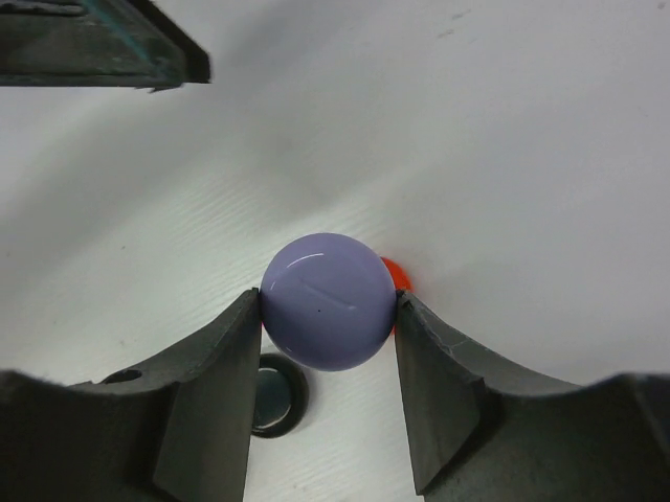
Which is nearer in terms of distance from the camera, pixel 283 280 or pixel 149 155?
pixel 283 280

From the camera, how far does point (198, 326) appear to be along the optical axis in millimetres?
274

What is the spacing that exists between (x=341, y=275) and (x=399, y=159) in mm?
147

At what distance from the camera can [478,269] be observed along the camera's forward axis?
9.38 inches

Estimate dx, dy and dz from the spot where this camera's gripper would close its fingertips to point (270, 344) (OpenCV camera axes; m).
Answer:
(-0.039, 0.042, 0.110)

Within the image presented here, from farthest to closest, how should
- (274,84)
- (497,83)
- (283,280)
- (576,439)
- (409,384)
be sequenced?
(274,84)
(497,83)
(283,280)
(409,384)
(576,439)

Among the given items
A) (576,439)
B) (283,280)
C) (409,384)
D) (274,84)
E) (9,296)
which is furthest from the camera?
(9,296)

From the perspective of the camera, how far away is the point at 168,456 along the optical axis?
0.202 ft

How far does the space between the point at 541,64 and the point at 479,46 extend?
3.9 cm

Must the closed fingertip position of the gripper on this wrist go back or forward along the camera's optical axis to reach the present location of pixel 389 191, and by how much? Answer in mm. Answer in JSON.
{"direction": "forward", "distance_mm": 108}

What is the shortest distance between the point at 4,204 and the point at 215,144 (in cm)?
19.2

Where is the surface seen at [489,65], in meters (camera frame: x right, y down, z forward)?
(0.097, -0.117, 0.254)

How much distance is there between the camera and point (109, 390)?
0.058 m

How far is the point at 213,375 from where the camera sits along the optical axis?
0.079 metres

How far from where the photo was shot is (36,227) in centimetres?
31.9

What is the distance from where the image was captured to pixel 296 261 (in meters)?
0.136

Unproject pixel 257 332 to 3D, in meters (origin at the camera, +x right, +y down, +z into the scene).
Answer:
(-0.024, 0.025, 0.127)

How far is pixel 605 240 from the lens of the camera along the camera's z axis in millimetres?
225

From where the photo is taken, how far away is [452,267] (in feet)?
0.794

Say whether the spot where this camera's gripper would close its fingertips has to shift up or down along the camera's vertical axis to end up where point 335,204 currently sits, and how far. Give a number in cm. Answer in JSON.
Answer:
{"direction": "up", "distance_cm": 4.8}

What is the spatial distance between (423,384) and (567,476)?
53 mm

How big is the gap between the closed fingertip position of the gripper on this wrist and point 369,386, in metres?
0.115

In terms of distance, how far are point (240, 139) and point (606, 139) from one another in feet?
0.754

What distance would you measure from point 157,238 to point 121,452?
0.262m

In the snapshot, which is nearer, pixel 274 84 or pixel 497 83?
pixel 497 83

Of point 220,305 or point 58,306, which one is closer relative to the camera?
point 220,305

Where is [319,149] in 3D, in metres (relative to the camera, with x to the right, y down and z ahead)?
(-0.010, -0.069, 0.272)
